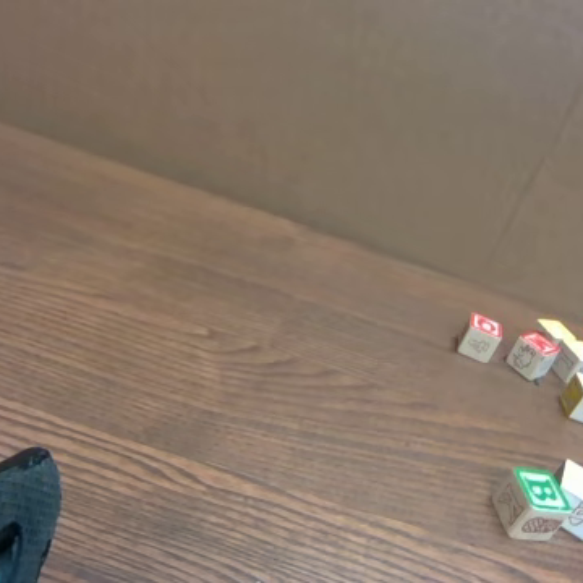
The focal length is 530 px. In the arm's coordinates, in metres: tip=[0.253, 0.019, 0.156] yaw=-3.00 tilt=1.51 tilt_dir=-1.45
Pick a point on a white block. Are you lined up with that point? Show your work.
White block: pixel (481, 337)
Spot straight below the gripper: below the picture
Error right in the picture ≈ 0.191 m
Error up in the picture ≈ 0.324 m
Picture right, in the arm's axes = (cos(yaw), sin(yaw)) = (cos(-3.00), sin(-3.00)) = (-0.990, -0.141)
Picture up, in the arm's axes = (-sin(yaw), cos(yaw)) = (0.141, -0.990)
Move = error right × picture right + error up × picture up = 0.191 × (-0.990, -0.141) + 0.324 × (0.141, -0.990) = (-0.143, -0.348) m
Target = tip + move = (0.253, 0.019) + (-0.143, -0.348) = (0.110, -0.329) m
Length of the move = √((-0.143)² + (-0.348)²) = 0.376 m
Lined up (within 0.02 m)? 0.376 ≥ 0.02, so no
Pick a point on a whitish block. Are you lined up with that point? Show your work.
Whitish block: pixel (531, 504)
Spot straight below the gripper: below the picture
Error right in the picture ≈ 0.171 m
Error up in the picture ≈ 0.138 m
Picture right, in the arm's axes = (cos(yaw), sin(yaw)) = (cos(-3.00), sin(-3.00)) = (-0.990, -0.141)
Picture up, in the arm's axes = (-sin(yaw), cos(yaw)) = (0.141, -0.990)
Move = error right × picture right + error up × picture up = 0.171 × (-0.990, -0.141) + 0.138 × (0.141, -0.990) = (-0.150, -0.161) m
Target = tip + move = (0.253, 0.019) + (-0.150, -0.161) = (0.103, -0.142) m
Length of the move = √((-0.150)² + (-0.161)²) = 0.220 m
Lined up (within 0.02 m)? 0.220 ≥ 0.02, so no
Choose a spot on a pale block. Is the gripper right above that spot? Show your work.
Pale block: pixel (531, 355)
Spot straight below the gripper: below the picture
Error right in the picture ≈ 0.240 m
Error up in the picture ≈ 0.319 m
Picture right, in the arm's axes = (cos(yaw), sin(yaw)) = (cos(-3.00), sin(-3.00)) = (-0.990, -0.141)
Picture up, in the arm's axes = (-sin(yaw), cos(yaw)) = (0.141, -0.990)
Move = error right × picture right + error up × picture up = 0.240 × (-0.990, -0.141) + 0.319 × (0.141, -0.990) = (-0.193, -0.350) m
Target = tip + move = (0.253, 0.019) + (-0.193, -0.350) = (0.060, -0.331) m
Length of the move = √((-0.193)² + (-0.350)²) = 0.400 m
Lined up (within 0.02 m)? 0.400 ≥ 0.02, so no
